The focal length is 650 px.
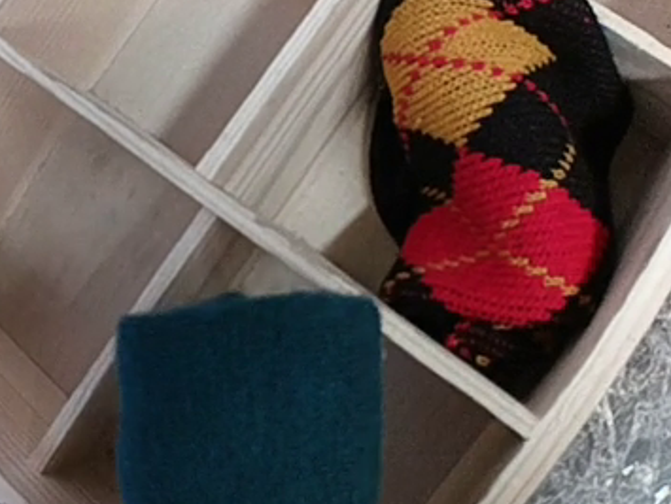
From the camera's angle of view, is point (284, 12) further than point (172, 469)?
Yes

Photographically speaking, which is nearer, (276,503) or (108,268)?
(276,503)

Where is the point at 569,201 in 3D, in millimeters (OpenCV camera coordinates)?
(43, -9, 114)

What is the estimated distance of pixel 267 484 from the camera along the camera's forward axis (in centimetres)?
6.8

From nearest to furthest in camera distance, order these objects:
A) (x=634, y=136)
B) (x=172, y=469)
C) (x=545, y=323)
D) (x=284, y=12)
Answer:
(x=172, y=469), (x=545, y=323), (x=634, y=136), (x=284, y=12)

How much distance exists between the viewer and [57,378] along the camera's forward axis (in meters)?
0.172

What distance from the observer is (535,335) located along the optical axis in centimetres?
11.2

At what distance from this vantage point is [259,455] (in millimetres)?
69

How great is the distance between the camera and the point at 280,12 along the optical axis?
17.2 cm

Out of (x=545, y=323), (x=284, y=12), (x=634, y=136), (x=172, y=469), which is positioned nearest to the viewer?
(x=172, y=469)

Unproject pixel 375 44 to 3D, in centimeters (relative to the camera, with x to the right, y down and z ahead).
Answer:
(1.0, -4.7, 14.1)

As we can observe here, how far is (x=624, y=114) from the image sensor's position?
0.133 meters

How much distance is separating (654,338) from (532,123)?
0.228 feet

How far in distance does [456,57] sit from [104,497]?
0.387 feet

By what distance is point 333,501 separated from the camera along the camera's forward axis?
69 millimetres

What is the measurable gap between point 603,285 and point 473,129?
0.038m

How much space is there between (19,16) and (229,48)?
5.9cm

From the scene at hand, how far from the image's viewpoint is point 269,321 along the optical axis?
0.073 meters

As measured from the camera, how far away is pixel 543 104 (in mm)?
119

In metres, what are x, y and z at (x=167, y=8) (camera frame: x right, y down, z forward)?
(-0.049, -0.072, 0.178)

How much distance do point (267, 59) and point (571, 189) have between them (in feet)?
0.306

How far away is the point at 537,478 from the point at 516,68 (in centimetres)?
7.4

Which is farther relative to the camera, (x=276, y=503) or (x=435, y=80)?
(x=435, y=80)
